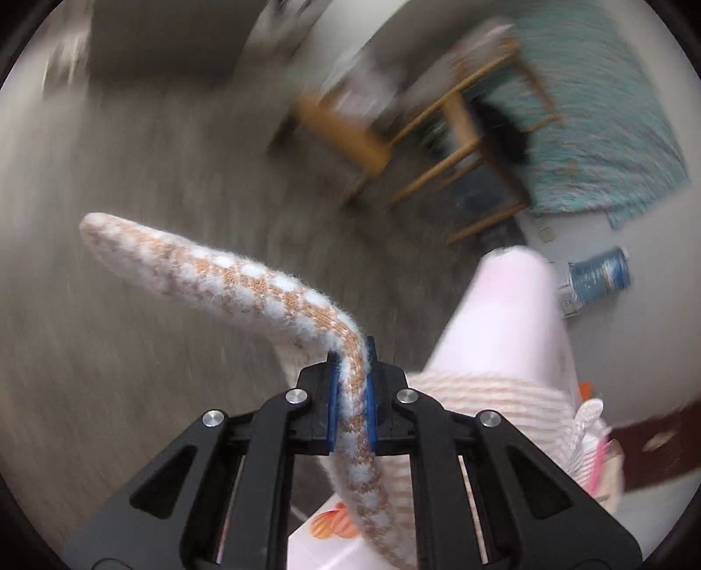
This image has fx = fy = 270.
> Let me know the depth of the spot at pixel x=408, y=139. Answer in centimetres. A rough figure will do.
The spot at pixel x=408, y=139 sits about 120 cm away.
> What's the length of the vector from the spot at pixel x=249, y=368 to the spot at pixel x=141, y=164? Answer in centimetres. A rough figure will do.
Approximately 57 cm.
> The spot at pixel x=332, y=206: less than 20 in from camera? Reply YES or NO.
NO.
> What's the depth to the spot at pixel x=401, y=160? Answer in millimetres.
Approximately 1093 mm.
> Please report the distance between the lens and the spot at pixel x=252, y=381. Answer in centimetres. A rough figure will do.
It's roughly 51 cm from the lens.
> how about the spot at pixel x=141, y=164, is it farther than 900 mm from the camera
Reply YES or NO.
NO.
